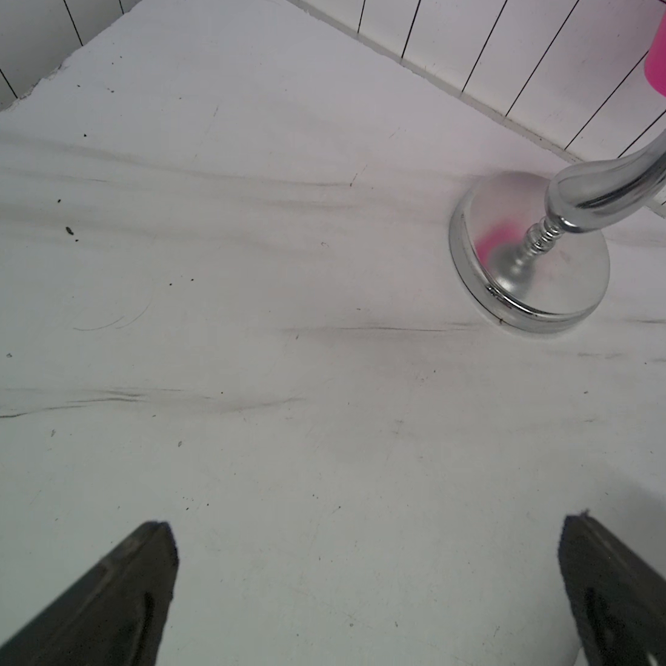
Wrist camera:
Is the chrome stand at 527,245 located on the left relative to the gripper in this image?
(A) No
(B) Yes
(A) No
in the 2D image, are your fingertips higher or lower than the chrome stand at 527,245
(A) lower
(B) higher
(A) lower
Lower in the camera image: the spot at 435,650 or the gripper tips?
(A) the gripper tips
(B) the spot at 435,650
(B) the spot at 435,650
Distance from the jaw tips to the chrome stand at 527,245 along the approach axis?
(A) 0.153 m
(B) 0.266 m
(B) 0.266 m
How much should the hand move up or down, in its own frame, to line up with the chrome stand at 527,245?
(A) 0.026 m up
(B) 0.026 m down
(B) 0.026 m down
